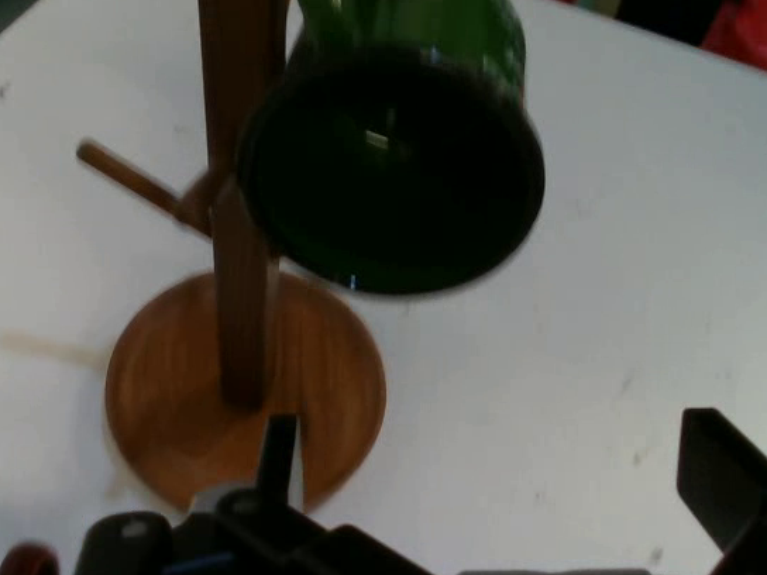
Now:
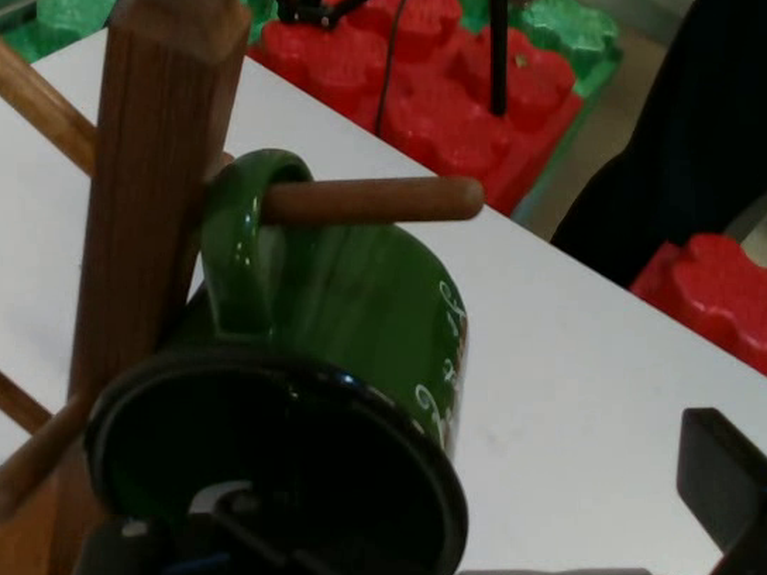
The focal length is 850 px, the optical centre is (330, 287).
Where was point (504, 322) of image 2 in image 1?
[571, 100]
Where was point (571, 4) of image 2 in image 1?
out of view
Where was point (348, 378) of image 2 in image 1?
[428, 54]
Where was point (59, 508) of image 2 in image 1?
[219, 287]
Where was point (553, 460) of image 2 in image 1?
[639, 211]
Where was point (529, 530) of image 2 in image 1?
[626, 273]
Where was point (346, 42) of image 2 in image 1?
out of view
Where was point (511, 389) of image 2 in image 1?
[589, 158]
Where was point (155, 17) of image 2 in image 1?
out of view
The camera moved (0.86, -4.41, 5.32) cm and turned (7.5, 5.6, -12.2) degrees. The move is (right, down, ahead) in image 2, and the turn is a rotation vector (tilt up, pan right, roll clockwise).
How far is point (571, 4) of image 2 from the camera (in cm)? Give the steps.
In image 1: out of view, so can't triangulate
Estimated depth ≈ 102.6 cm
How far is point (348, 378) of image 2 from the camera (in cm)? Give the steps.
In image 1: (428, 54)
Lens distortion: small
With the camera's turn undone = (428, 54) rotated by (-7.5, -5.6, 12.2) degrees = (377, 187)
Parallax in y = 187 − 378 = -191 px
Pixels from centre = 187 − 287 = -100 px
Depth = (focal length × move down − pixels from centre × move ahead) / parallax = (850 × (-4.41) − (-100) × 5.32) / (-191) = (-3748.5 − (-532)) / (-191) = -3216.5 / (-191) = 16.8 cm
